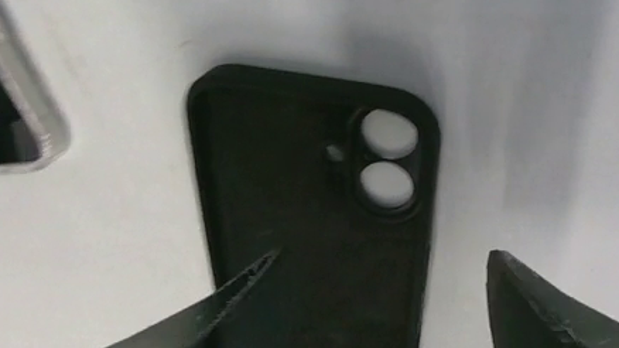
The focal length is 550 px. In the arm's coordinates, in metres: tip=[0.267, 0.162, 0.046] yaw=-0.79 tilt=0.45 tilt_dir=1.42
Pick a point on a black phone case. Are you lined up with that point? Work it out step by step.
Black phone case: at (324, 239)
Spot straight below the gripper: (413, 212)
Error right in the picture ~ -0.030 m
Error up in the picture ~ -0.015 m
Picture right, in the arm's axes = (cos(yaw), sin(yaw)) = (cos(-0.79), sin(-0.79)) = (0.704, -0.710)
Picture up, in the arm's axes = (-sin(yaw), cos(yaw)) = (0.710, 0.704)
Move = error right * picture right + error up * picture up = -0.030 * (0.704, -0.710) + (-0.015) * (0.710, 0.704) = (-0.032, 0.011) m
Goal = tip + move = (0.267, 0.162) + (-0.032, 0.011) = (0.235, 0.173) m
Length of the move = sqrt((-0.032)**2 + 0.011**2) = 0.034 m
Lined up (within 0.02 m)? 0.034 >= 0.02, so no
